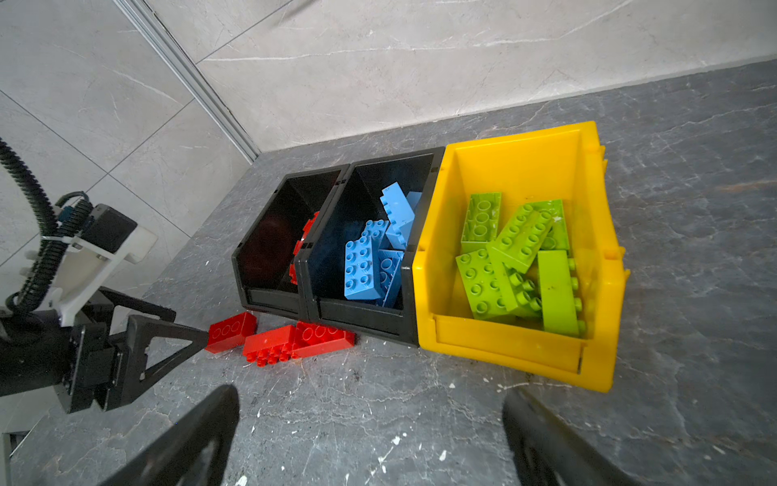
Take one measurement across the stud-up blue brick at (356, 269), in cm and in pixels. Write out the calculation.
Real size ≈ 3.5 cm
Edge pixels: (345, 272), (378, 266)
Size in the image = sqrt((378 - 345)^2 + (272 - 266)^2) = 34 px
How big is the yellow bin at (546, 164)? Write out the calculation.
Real size ≈ 18.3 cm
Edge pixels: (506, 365), (542, 130)
Size in the image = sqrt((542 - 506)^2 + (365 - 130)^2) = 238 px
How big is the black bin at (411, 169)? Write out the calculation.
Real size ≈ 17.9 cm
Edge pixels: (353, 330), (376, 158)
Size in the image = sqrt((376 - 353)^2 + (330 - 158)^2) = 174 px
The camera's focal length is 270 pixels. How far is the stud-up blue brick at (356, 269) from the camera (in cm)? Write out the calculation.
Depth = focal length * real size / size in the image = 270 * 3.5 / 34 = 27.8 cm
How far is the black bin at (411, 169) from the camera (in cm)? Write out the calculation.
Depth = focal length * real size / size in the image = 270 * 17.9 / 174 = 27.8 cm
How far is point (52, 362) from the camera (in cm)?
20.8
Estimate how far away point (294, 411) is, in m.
0.267
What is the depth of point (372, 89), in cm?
51.4
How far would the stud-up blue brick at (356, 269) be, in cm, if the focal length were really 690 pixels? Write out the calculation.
Depth = focal length * real size / size in the image = 690 * 3.5 / 34 = 71.0 cm
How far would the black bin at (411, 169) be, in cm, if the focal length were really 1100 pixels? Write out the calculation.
Depth = focal length * real size / size in the image = 1100 * 17.9 / 174 = 113.2 cm
